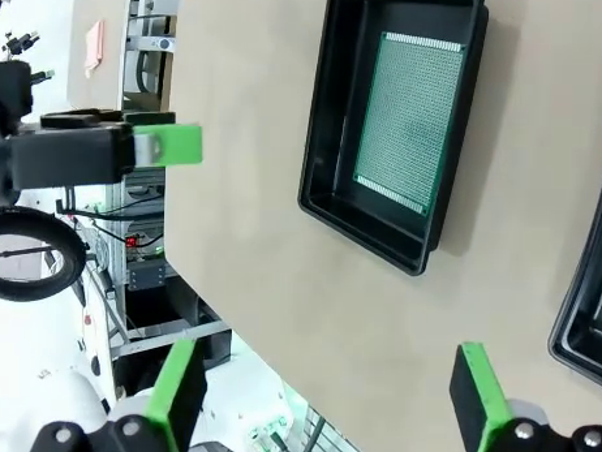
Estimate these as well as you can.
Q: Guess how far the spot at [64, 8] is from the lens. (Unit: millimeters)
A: Roughly 2596 millimeters
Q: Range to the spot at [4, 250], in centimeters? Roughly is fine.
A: Roughly 226 centimeters
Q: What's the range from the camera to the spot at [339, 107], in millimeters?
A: Roughly 361 millimeters
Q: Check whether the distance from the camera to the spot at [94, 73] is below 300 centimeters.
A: Yes
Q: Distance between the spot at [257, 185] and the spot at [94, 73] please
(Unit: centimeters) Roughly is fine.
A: Roughly 152 centimeters
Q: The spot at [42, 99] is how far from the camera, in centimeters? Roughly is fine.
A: Roughly 264 centimeters
